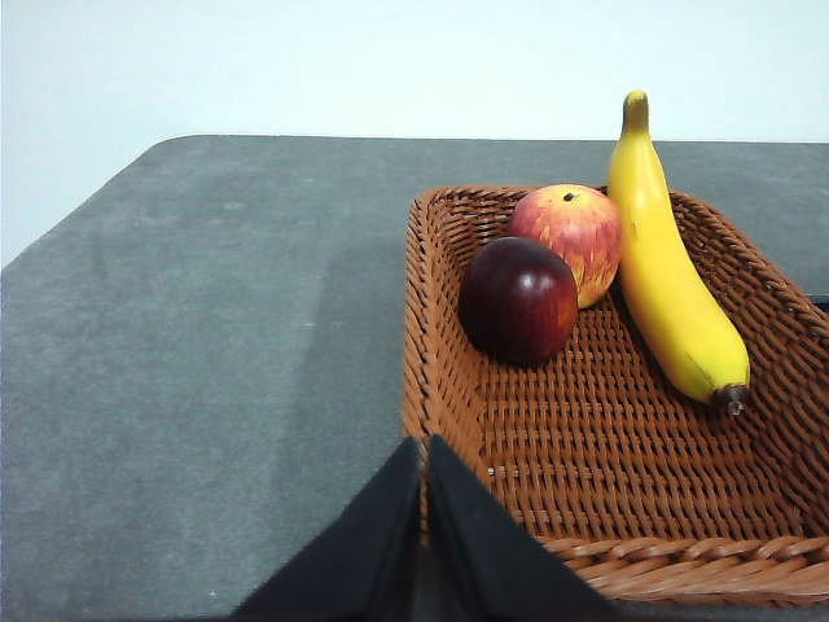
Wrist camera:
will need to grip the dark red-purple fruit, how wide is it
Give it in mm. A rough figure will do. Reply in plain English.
A gripper closing on the dark red-purple fruit needs an opening of about 64mm.
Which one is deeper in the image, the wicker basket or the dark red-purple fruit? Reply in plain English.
From the camera's viewpoint, the farther of the dark red-purple fruit and the wicker basket is the dark red-purple fruit.
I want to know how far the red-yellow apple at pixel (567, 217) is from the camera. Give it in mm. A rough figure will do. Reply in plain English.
Relative to the camera, the red-yellow apple at pixel (567, 217) sits at a depth of 340mm.
